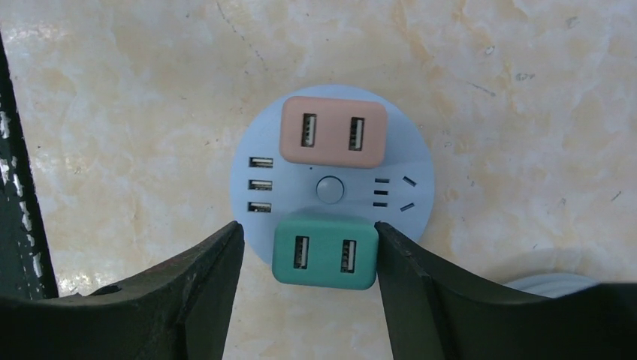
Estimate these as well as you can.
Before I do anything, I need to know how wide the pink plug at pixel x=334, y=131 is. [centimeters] 2.4 cm.
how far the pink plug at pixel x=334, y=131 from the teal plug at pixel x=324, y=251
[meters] 0.045 m.
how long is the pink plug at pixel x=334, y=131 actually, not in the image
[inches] 1.5 in.
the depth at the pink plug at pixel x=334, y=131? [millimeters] 121 mm.
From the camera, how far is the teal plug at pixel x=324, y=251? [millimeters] 122 mm.
